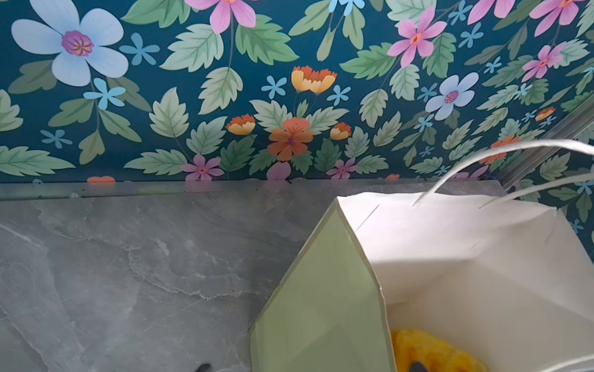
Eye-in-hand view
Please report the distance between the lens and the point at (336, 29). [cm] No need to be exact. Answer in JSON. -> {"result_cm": 37}
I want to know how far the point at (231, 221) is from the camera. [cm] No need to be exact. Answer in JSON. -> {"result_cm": 46}
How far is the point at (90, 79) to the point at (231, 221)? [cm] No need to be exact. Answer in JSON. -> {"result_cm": 22}
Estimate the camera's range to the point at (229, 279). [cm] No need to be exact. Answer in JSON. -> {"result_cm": 42}
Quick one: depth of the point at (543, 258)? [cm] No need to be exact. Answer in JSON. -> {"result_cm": 26}
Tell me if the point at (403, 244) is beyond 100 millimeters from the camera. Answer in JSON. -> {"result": true}
